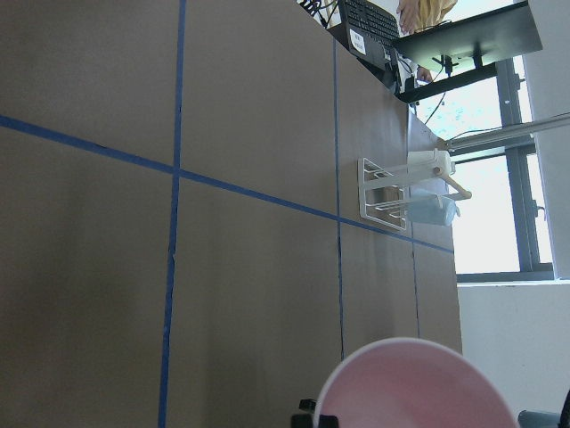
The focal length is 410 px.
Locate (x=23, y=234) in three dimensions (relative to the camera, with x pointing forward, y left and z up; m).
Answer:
(0.359, 0.228, -0.015)

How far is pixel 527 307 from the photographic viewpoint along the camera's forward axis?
226.4 centimetres

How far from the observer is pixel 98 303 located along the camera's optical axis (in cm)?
40.5

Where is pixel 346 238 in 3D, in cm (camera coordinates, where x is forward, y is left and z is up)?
(82.7, -12.1, -4.4)

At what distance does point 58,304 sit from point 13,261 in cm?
5.4

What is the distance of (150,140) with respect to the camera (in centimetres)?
47.9

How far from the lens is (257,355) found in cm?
57.8

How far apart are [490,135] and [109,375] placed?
4.528ft

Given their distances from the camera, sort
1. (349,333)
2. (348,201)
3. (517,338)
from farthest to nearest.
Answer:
(517,338) → (348,201) → (349,333)

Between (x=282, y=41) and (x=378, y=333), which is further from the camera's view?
(x=378, y=333)

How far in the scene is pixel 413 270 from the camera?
1105 millimetres

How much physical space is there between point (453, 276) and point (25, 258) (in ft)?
4.322

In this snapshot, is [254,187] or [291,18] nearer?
[254,187]

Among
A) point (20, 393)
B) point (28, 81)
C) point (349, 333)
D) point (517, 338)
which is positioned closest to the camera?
point (20, 393)

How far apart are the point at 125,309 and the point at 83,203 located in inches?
4.55

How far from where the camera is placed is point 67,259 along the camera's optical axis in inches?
15.23

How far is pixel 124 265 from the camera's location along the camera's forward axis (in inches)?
17.04

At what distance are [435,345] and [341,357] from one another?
543 mm

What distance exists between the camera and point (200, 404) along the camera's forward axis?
490 mm

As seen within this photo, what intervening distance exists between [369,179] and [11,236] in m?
0.729

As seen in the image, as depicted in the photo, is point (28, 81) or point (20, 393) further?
point (28, 81)

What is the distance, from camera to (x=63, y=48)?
409mm

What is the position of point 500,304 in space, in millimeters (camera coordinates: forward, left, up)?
(2342, -1220, -498)
